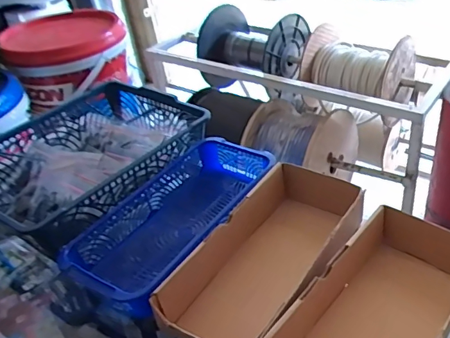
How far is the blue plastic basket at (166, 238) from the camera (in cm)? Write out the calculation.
Endpoints: (224, 138), (94, 291)
True span ≈ 24.6 cm
Span in pixels = sqrt((224 - 94)^2 + (291 - 138)^2) = 201 px
Focal length ≈ 460 px
Distance from the camera = focal length * true span / span in pixels = 460 * 24.6 / 201 = 56.3 cm
